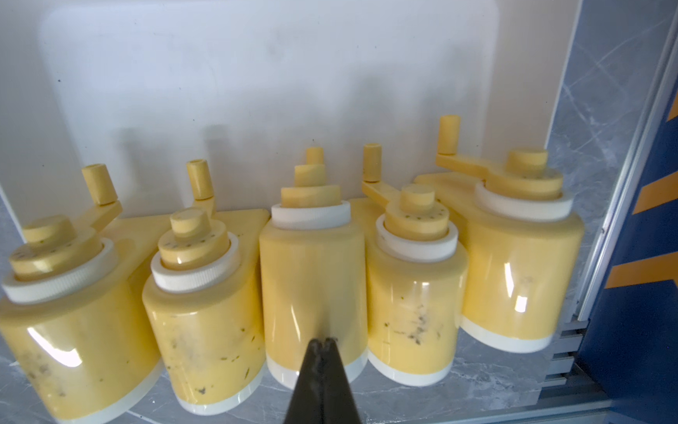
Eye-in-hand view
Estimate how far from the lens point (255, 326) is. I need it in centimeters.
11.7 centimeters or so.
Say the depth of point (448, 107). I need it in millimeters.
About 168 millimeters.
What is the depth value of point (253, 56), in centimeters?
Close to 14.1 centimeters.
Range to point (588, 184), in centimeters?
Roughly 20.7 centimeters from the viewpoint.
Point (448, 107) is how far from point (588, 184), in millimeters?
The distance is about 130 millimeters.
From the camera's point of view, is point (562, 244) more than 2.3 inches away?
Yep.
